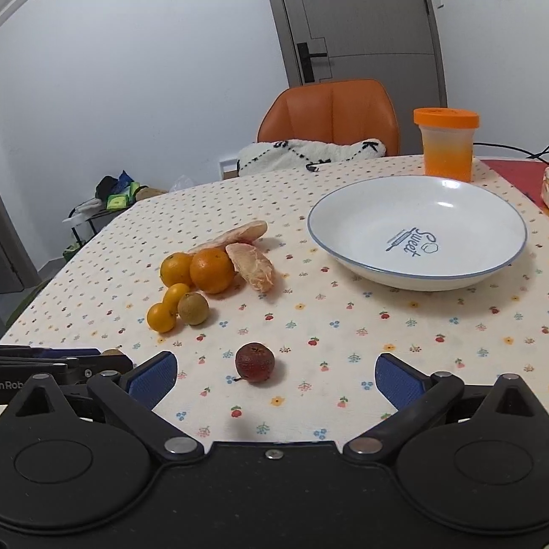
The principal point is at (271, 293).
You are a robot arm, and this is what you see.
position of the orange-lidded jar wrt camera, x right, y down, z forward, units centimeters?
(23.5, -18.8, 35.8)

